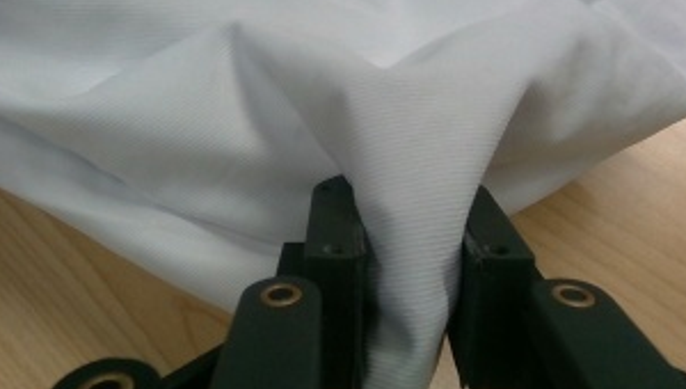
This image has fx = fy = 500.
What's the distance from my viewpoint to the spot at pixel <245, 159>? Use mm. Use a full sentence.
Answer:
The spot at pixel <245, 159> sits 103mm from the camera.
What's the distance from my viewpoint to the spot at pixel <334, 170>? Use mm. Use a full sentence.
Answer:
The spot at pixel <334, 170> sits 102mm from the camera.
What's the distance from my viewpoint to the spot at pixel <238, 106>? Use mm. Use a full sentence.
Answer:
The spot at pixel <238, 106> sits 104mm from the camera.
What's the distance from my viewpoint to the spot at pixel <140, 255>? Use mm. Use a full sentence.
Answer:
The spot at pixel <140, 255> sits 114mm from the camera.
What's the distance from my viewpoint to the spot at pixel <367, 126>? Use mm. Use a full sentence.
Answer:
The spot at pixel <367, 126> sits 86mm from the camera.
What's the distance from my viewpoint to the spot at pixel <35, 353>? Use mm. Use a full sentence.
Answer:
The spot at pixel <35, 353> sits 138mm from the camera.
